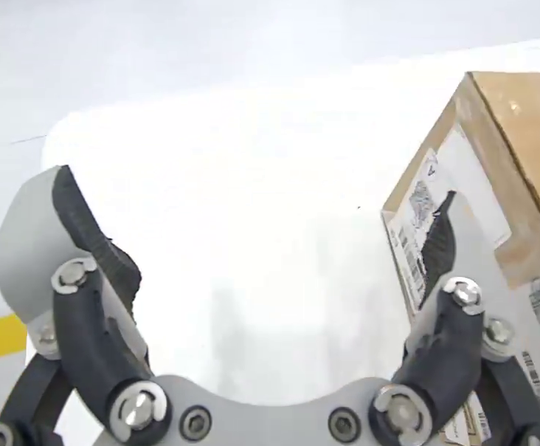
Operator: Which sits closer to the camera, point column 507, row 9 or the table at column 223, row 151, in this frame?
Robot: The table at column 223, row 151.
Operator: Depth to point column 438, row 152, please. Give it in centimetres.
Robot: 22.6 centimetres.
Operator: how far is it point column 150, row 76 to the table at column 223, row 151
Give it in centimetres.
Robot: 112.0 centimetres.
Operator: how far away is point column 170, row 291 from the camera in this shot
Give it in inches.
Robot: 11.5 inches.
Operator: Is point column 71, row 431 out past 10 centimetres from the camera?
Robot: Yes.
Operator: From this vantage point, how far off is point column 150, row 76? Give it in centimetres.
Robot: 127.9 centimetres.
